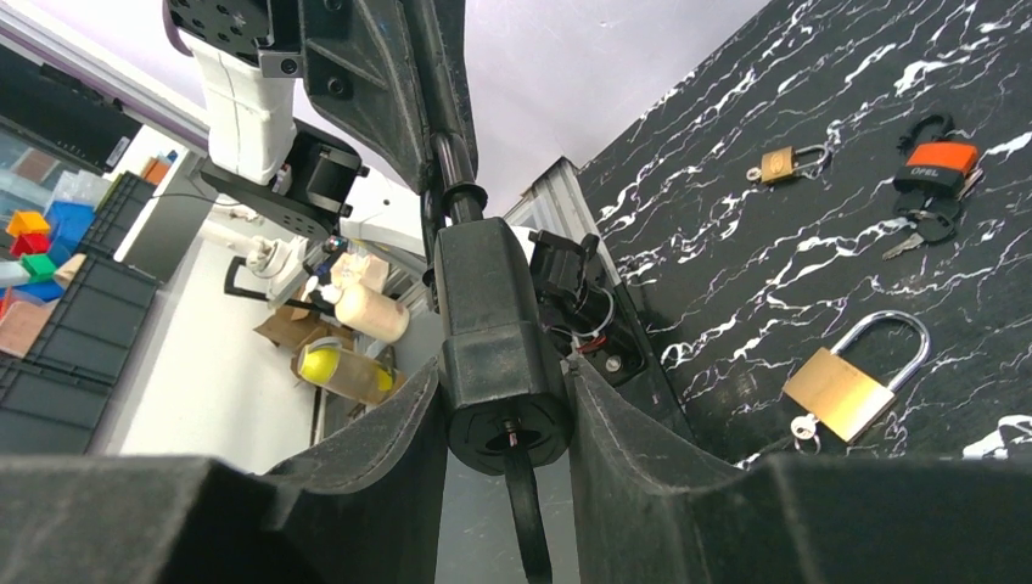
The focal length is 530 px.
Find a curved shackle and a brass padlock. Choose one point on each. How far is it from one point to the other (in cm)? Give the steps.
Curved shackle: at (886, 315), depth ≈ 42.8 cm
Brass padlock: at (829, 386), depth ≈ 42.3 cm
Gap across the image ≈ 7.6 cm
Depth gap = 42.8 - 42.3 = 0.5 cm
Distance = √(gap across the image² + depth gap²) = √(7.6² + 0.5²) = 7.6 cm
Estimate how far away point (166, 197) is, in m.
0.87
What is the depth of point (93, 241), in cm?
231.8
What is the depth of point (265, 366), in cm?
260.5
